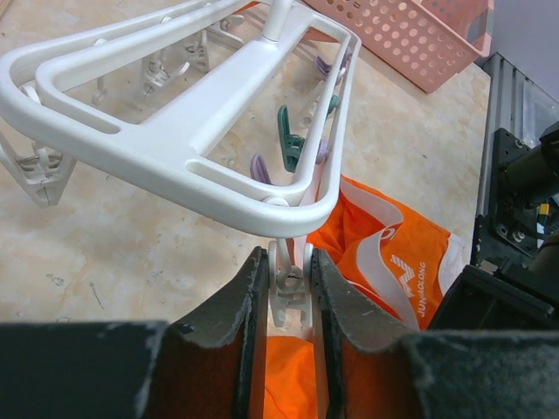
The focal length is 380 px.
### Say the depth of the white clip near <290, 292>.
1. 304 mm
2. 142 mm
2

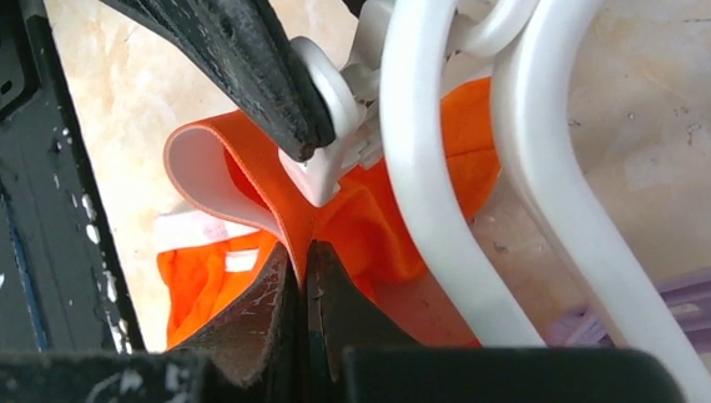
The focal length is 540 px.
### Say the depth of point <4, 152>.
1. 88 mm
2. 169 mm
3. 322 mm
3

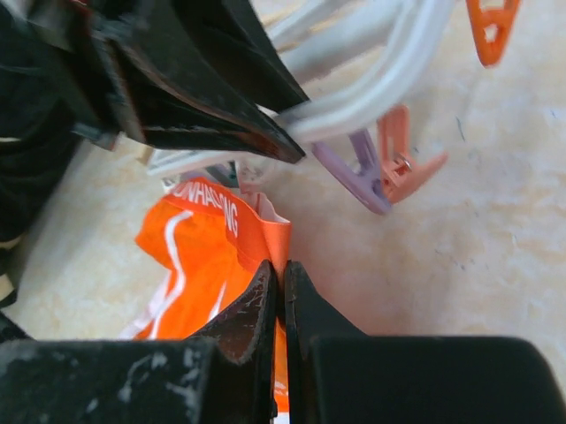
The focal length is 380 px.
### Say the depth of the clips near <376, 163>.
1. 103 mm
2. 48 mm
3. 218 mm
3

